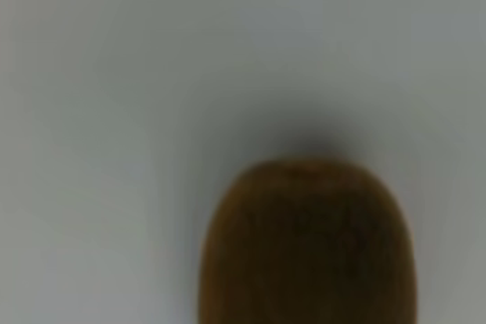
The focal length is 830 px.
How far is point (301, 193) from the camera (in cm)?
20.8
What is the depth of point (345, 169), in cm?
22.4
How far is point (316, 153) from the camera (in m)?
0.236
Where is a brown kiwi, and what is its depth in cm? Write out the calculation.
Location: (306, 315)
Opposite edges: (198, 310), (416, 310)
Size in the image = 416 - 198 = 218 px
True size ~ 5.6 cm
Distance = focal length * true size / size in the image = 830 * 5.6 / 218 = 21.3 cm
